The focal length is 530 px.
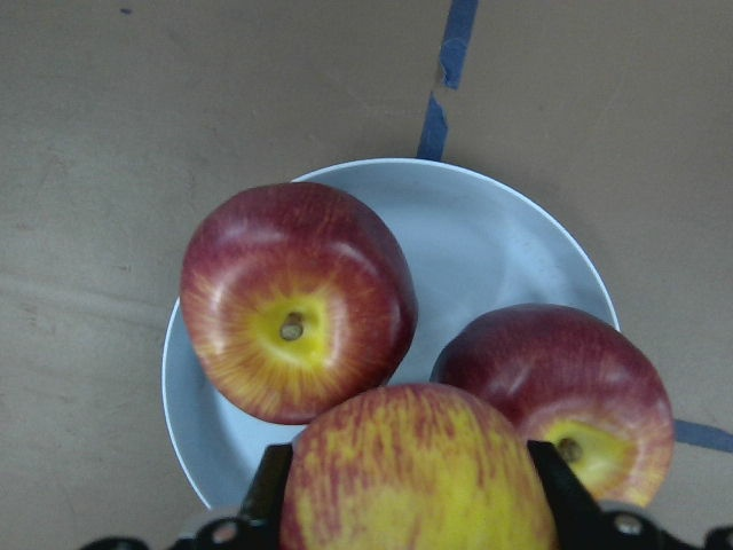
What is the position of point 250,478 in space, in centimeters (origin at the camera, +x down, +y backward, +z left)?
(9.0, -23.1, 5.4)

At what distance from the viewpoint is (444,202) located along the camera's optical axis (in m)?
0.202

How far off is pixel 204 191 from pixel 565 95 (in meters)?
0.148

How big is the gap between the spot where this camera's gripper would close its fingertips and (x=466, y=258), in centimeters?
8.9

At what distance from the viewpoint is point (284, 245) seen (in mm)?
148

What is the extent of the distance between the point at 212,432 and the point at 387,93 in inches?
6.22

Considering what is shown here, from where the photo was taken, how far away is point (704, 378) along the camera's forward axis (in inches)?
8.87

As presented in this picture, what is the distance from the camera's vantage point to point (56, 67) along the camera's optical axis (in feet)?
0.681

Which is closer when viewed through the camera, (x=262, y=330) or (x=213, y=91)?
(x=262, y=330)

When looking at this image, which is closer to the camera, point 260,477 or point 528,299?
point 260,477

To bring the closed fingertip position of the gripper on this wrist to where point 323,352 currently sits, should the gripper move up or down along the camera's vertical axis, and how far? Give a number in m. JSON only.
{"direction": "up", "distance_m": 0.036}

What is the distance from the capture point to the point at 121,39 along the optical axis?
20.5cm

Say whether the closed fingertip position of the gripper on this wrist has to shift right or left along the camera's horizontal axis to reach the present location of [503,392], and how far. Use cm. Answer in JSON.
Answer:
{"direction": "right", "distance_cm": 2.8}

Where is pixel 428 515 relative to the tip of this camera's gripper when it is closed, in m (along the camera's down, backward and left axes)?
(-0.013, 0.057, 0.000)

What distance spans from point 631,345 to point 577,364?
0.080 ft

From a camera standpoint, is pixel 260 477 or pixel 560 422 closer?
pixel 260 477

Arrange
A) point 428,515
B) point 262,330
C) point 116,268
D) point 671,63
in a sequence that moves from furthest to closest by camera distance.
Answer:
1. point 116,268
2. point 671,63
3. point 262,330
4. point 428,515

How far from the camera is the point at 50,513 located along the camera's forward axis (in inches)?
9.65

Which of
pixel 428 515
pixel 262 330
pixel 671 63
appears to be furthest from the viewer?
pixel 671 63

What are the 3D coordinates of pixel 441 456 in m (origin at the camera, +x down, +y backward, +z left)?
(0.039, -0.112, -0.014)

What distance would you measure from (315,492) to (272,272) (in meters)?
0.061

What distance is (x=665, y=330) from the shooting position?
8.74 inches

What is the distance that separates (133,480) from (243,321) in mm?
141

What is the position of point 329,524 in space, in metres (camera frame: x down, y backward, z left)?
(0.051, -0.106, 0.009)

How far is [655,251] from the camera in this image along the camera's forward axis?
0.216 meters

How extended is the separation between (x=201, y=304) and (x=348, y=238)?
4.7 cm

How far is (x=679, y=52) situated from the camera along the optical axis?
201mm
